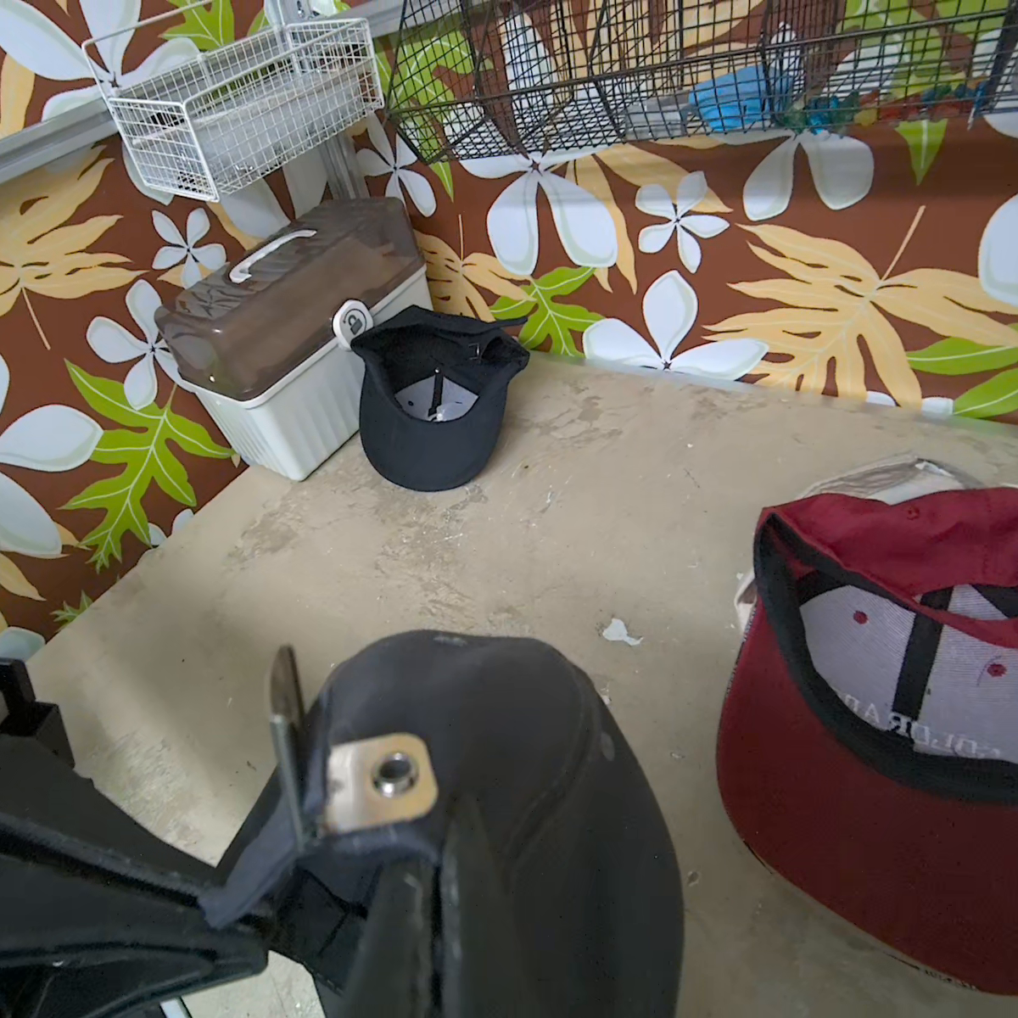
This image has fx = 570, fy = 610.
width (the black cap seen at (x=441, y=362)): 166 millimeters
